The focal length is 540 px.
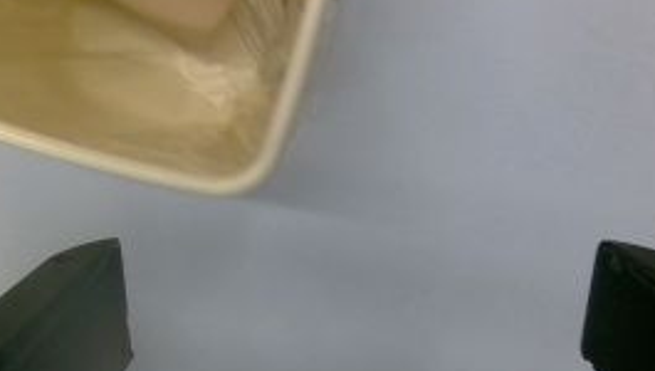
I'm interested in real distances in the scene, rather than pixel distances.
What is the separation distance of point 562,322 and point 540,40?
0.209m

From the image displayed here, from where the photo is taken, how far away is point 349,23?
36.2 centimetres

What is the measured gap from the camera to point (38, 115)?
0.270 meters

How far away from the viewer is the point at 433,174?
0.385 meters

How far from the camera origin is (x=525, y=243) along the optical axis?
1.310 ft

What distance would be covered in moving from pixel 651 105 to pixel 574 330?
0.173 metres

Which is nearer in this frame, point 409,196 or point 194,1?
point 194,1

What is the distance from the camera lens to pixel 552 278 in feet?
1.331

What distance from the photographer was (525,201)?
39.4 cm

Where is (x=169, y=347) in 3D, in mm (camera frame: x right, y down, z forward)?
(-120, 123, 394)

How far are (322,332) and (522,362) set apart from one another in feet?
0.524

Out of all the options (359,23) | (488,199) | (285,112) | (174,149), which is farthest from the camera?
(488,199)

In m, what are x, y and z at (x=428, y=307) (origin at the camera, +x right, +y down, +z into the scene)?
(0.076, 0.093, 0.403)

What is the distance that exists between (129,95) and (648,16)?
0.348 m

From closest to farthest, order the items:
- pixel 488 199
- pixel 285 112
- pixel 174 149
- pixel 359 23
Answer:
pixel 285 112
pixel 174 149
pixel 359 23
pixel 488 199

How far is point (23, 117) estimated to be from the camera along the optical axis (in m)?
0.251

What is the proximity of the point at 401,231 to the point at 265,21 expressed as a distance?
0.561 ft

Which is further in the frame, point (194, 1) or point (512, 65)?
point (512, 65)

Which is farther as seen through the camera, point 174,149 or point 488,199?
point 488,199

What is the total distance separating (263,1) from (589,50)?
0.722 ft

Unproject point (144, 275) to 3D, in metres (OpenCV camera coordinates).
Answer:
(-0.134, 0.066, 0.383)

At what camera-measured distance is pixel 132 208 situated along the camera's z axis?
0.374 meters

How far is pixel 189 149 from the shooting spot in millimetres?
333
